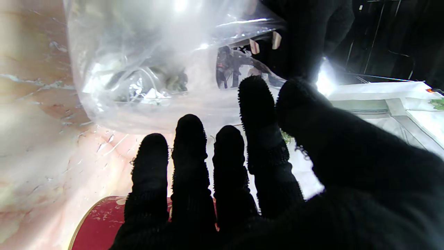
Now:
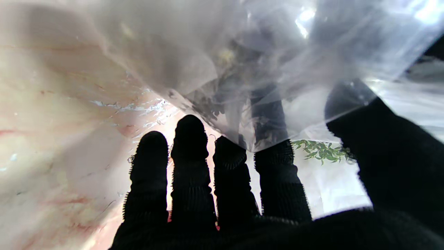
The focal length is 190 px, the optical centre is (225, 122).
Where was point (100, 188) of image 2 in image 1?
[21, 171]
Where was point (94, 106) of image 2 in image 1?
[8, 80]
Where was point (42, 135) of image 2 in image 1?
out of view
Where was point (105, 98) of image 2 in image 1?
[22, 72]
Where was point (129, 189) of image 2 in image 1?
[60, 173]
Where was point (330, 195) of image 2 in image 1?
hidden
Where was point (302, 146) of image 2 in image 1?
hidden
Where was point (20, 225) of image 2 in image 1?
out of view
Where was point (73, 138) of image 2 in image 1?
out of view
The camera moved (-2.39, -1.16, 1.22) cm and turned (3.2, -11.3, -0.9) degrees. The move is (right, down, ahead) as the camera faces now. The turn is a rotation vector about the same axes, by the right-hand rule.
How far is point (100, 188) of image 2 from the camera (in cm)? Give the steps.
Same point in image 1: (21, 171)
Lens distortion: small
With the camera's turn undone = (21, 171) rotated by (-3.2, 11.3, 0.9) degrees = (86, 171)
Parallax in y = 171 - 188 = -17 px
Pixels from centre = 171 - 122 = 49 px
Depth = (focal length × move down - pixels from centre × move ahead) / parallax = (190 × (-1.16) - 49 × 1.22) / (-17) = (-220.4 - 59.78) / (-17) = -280.18 / (-17) = 16.5 cm
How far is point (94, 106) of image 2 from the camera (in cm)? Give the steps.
Same point in image 1: (8, 80)
Lens distortion: too large to triangulate
Estimated depth ≈ 16.6 cm
